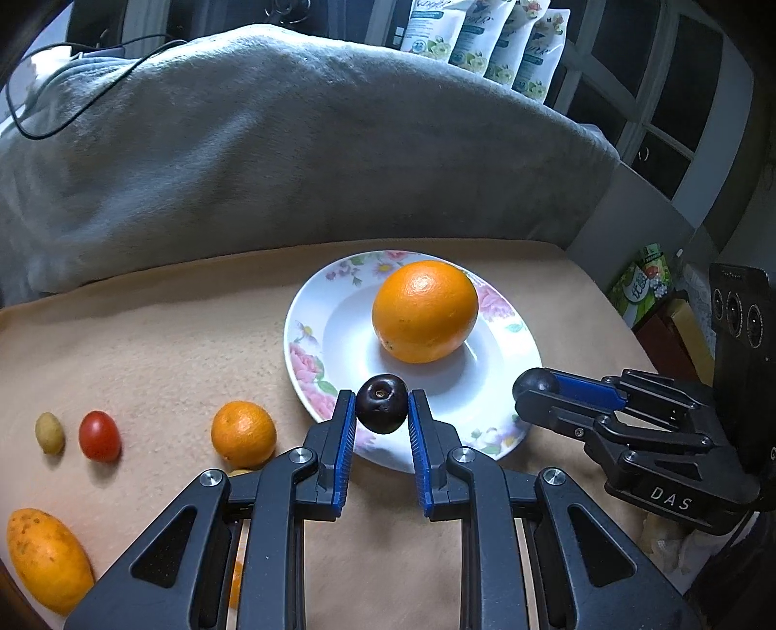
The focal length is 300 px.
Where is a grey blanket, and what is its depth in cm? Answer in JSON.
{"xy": [290, 159], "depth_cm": 17.6}
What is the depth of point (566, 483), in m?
0.061
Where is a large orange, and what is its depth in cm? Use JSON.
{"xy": [426, 309], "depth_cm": 16.8}
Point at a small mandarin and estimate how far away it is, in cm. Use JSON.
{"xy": [242, 434], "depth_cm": 12.9}
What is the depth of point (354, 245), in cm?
26.0
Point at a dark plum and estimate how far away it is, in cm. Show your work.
Position in the image: (382, 404)
Edges: (381, 374), (381, 434)
Apparent span = 434 - 374 = 60 px
Physical span ≈ 2.4 cm
Depth = focal length * physical span / apparent span = 300 * 2.4 / 60 = 12.0 cm
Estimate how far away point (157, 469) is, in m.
0.123
